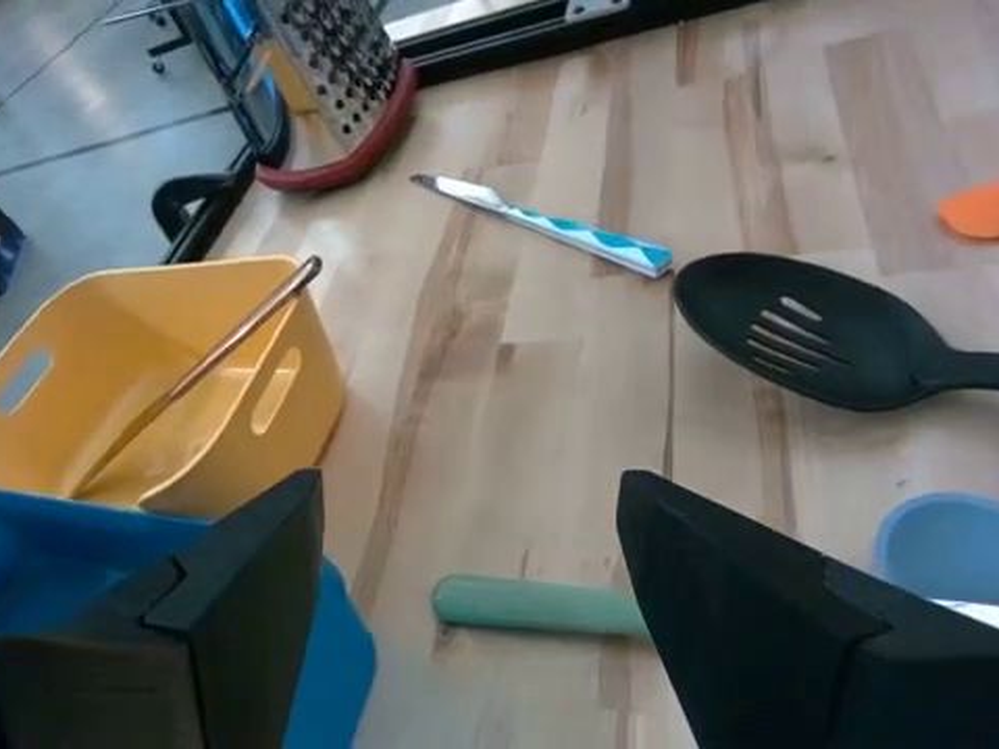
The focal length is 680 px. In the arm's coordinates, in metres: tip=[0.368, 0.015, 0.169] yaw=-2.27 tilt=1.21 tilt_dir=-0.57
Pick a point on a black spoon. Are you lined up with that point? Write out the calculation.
Black spoon: pixel (806, 323)
Spot straight below the gripper: below the image
Gap right in the image ≈ 0.121 m
Gap up in the image ≈ 0.159 m
Image right, in the arm's axes = (cos(yaw), sin(yaw)) = (cos(-2.27), sin(-2.27)) = (-0.644, -0.765)
Image up, in the arm's axes = (-sin(yaw), cos(yaw)) = (0.765, -0.644)
Move = gap right · image right + gap up · image up = 0.121 · (-0.644, -0.765) + 0.159 · (0.765, -0.644) = (0.044, -0.195) m
Target = tip + move = (0.368, 0.015) + (0.044, -0.195) = (0.412, -0.180) m
Distance to move = √(0.044² + (-0.195)²) = 0.200 m
Lined up (within 0.02 m)? 0.200 ≥ 0.02, so no
